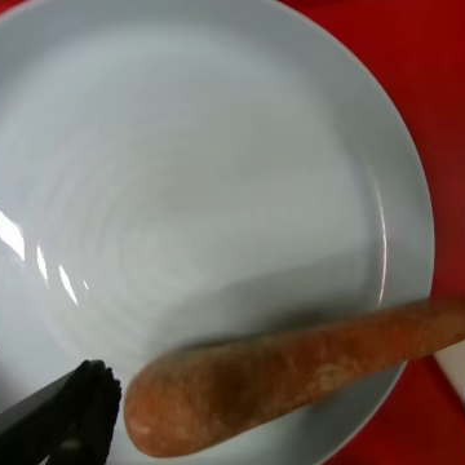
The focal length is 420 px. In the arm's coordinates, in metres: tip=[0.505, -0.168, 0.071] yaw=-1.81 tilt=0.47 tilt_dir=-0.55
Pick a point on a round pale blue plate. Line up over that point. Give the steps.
Round pale blue plate: at (164, 169)
Spot straight below the gripper: (269, 334)
Gap right in the picture ≈ -0.038 m
Gap up in the picture ≈ 0.057 m
Picture right, in the arm's axes = (cos(yaw), sin(yaw)) = (cos(-1.81), sin(-1.81)) = (-0.237, -0.972)
Picture up, in the arm's axes = (-sin(yaw), cos(yaw)) = (0.972, -0.237)
Move = gap right × picture right + gap up × picture up = -0.038 × (-0.237, -0.972) + 0.057 × (0.972, -0.237) = (0.064, 0.023) m
New position = tip + move = (0.505, -0.168) + (0.064, 0.023) = (0.569, -0.145) m
Distance to move = √(0.064² + 0.023²) = 0.068 m
Lined up to begin with (within 0.02 m)? 0.068 ≥ 0.02, so no
